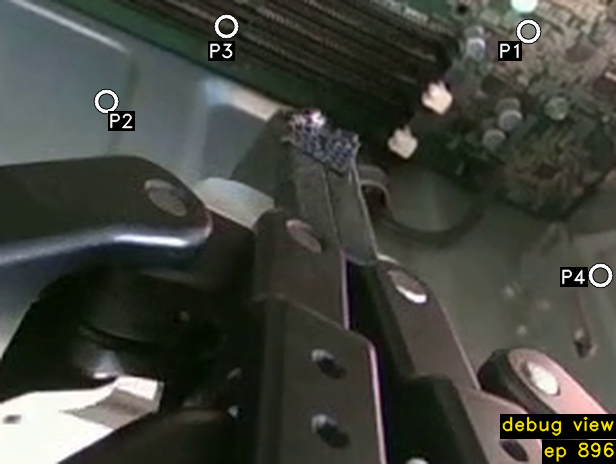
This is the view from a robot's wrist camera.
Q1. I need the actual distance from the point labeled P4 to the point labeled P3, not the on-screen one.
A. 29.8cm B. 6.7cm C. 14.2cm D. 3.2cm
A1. C.

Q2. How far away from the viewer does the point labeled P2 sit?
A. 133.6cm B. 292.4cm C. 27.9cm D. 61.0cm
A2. C.

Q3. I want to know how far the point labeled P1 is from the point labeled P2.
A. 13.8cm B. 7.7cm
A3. A.

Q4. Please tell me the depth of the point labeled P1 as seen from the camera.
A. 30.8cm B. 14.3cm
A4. A.

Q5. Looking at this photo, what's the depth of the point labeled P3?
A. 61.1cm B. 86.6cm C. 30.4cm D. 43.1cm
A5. C.

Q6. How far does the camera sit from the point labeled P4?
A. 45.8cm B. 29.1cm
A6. B.

